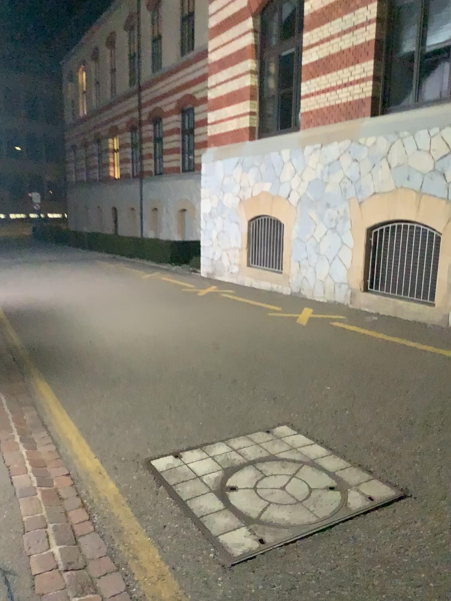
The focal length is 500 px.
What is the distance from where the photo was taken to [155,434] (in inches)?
136

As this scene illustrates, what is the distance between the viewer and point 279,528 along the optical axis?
7.82 feet

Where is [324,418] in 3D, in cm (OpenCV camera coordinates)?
(74, 92, 369)

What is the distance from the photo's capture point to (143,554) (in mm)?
2229

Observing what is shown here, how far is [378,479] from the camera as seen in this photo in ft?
9.25

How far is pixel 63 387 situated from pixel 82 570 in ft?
8.06

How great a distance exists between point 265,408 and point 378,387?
1.08 meters

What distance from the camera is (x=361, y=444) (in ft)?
10.7

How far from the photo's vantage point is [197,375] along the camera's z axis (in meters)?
4.68

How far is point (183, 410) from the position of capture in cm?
387

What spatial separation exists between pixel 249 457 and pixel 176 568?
3.28 feet

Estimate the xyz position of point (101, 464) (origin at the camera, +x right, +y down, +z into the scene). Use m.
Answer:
(-0.75, 1.04, 3.04)

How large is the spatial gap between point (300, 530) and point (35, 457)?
1.70 m

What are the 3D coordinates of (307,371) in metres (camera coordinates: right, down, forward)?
(0.79, 0.74, 4.76)

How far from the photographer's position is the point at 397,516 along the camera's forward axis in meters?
2.49

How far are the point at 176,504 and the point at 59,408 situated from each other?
68.0 inches

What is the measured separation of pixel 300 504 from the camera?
256 cm
